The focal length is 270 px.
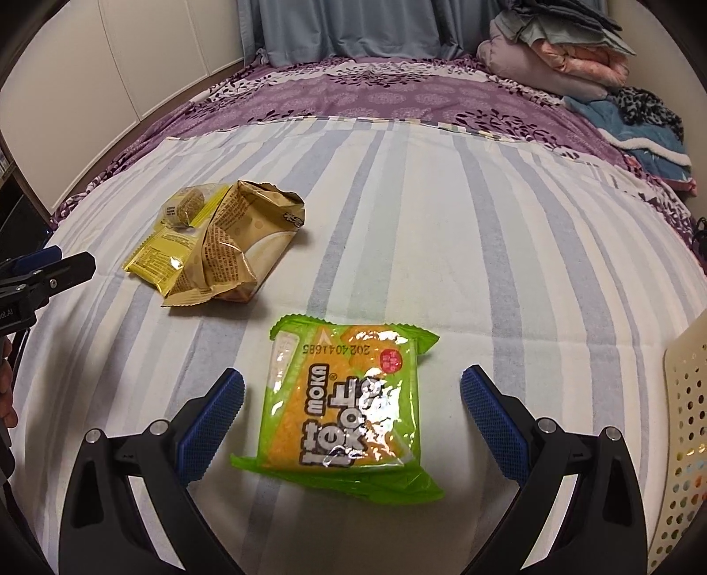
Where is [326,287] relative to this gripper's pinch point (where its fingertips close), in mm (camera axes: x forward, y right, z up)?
(22, -16, 39)

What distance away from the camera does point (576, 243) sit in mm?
156

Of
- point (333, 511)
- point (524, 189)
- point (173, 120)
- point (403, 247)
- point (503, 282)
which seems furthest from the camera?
point (173, 120)

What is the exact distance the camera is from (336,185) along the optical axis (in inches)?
8.44

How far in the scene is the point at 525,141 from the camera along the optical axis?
413 mm

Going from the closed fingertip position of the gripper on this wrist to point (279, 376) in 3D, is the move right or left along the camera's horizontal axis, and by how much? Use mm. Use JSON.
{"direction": "left", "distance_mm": 29}

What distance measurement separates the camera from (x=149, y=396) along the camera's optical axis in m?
0.120

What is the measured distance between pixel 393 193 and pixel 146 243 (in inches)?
8.35

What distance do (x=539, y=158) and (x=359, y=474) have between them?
0.393 metres

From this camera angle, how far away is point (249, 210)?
0.489ft

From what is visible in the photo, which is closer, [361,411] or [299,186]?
[361,411]

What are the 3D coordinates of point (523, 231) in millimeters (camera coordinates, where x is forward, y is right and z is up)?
(166, 124, 44)

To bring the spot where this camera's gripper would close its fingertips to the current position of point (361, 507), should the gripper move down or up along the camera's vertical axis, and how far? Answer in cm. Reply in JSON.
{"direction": "down", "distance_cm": 5.2}

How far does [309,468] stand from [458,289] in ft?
0.379

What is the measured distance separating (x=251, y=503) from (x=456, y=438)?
96 mm

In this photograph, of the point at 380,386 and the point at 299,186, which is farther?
the point at 299,186

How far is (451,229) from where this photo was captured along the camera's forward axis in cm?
17.1

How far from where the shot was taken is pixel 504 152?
0.265 metres

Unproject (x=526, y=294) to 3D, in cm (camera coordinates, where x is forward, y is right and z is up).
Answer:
(13.5, 10.1, -0.2)

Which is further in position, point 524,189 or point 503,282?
point 524,189

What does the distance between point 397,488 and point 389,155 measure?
0.266 meters

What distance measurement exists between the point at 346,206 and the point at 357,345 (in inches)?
4.86

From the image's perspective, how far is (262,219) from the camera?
15.6 cm

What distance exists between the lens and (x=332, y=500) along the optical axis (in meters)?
0.089

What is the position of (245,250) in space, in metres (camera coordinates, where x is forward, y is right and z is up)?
(0.147, -0.062, 0.024)

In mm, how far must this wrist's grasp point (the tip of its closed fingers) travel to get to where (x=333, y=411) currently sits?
41

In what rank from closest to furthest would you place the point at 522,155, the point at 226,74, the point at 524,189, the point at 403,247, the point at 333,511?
the point at 333,511, the point at 403,247, the point at 524,189, the point at 522,155, the point at 226,74
